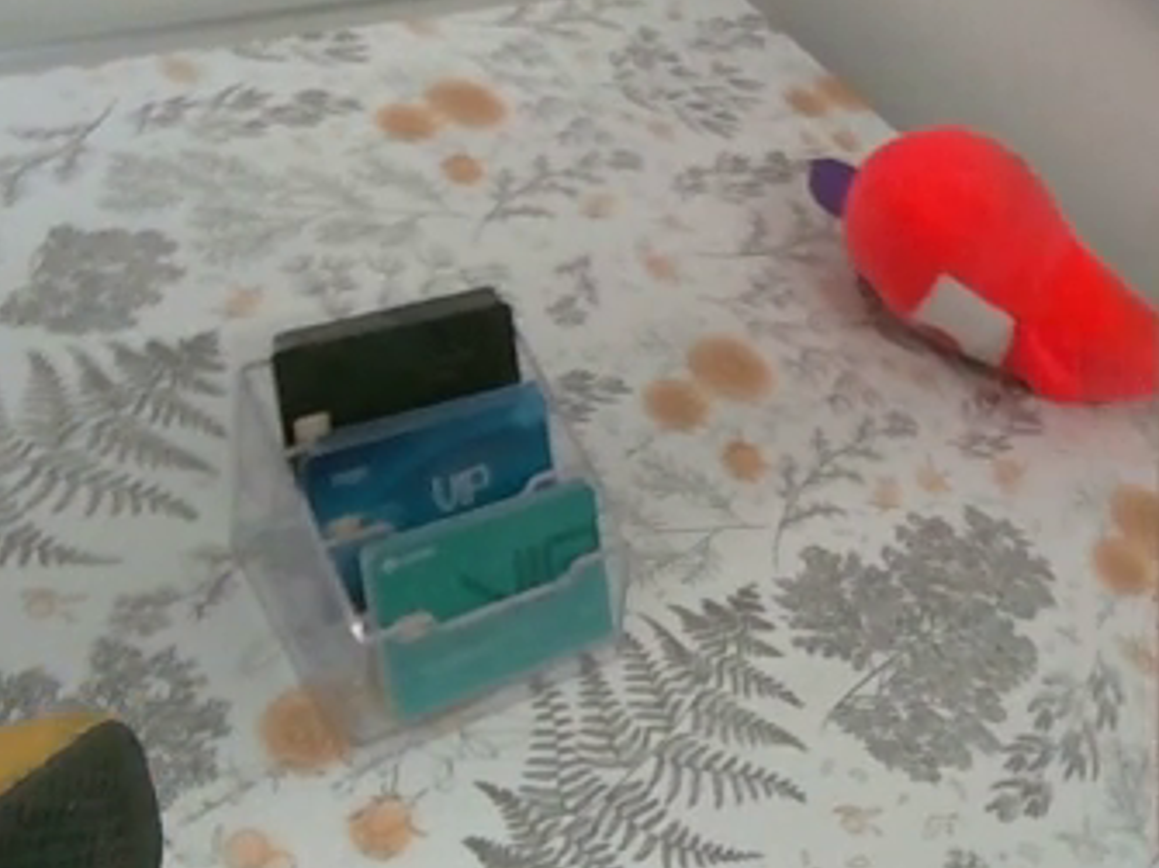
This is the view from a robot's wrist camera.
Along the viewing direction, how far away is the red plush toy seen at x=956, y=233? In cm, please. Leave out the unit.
63.7

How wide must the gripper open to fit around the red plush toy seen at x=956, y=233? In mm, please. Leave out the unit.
89

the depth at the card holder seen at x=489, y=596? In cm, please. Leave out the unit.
44.7

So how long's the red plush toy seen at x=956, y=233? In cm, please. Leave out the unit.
16.5

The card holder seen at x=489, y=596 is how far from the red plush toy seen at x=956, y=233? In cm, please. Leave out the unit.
28.9

